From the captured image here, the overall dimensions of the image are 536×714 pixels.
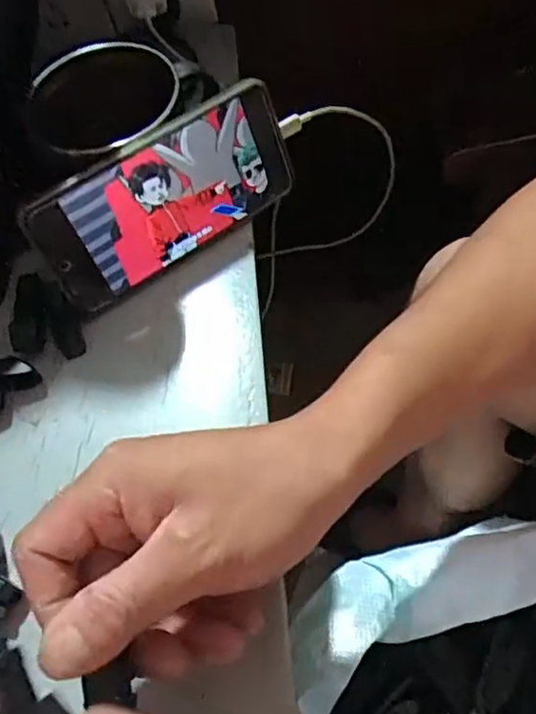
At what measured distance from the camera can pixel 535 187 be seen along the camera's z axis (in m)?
0.34

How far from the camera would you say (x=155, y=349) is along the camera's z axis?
0.37 m

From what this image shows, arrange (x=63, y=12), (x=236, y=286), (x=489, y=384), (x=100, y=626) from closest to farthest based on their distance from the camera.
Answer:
(x=100, y=626) → (x=489, y=384) → (x=236, y=286) → (x=63, y=12)

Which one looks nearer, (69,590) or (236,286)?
(69,590)

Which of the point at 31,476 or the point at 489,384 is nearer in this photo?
the point at 489,384

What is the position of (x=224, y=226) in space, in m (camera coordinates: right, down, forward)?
(-0.028, -0.083, 0.405)

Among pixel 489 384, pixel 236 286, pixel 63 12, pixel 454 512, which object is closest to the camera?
pixel 489 384

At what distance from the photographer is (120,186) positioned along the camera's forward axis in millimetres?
358

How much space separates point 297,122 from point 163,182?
96mm

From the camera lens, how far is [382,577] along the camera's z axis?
0.39 meters

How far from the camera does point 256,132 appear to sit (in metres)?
0.39

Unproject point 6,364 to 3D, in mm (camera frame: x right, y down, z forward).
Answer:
(-147, 4, 361)

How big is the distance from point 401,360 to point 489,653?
29.4 cm

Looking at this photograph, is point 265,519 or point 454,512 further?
point 454,512

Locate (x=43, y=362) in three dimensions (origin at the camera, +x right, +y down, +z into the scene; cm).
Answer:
(-13.1, 0.3, 37.5)

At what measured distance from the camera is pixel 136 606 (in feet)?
0.71

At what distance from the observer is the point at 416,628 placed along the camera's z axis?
40.7cm

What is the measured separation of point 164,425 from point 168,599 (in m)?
0.14

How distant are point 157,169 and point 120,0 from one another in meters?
0.22

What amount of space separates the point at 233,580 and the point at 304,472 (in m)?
0.05

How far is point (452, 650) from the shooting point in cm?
45.0

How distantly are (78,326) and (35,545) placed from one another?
0.18m

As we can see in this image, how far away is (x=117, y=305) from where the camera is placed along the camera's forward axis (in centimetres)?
38.6
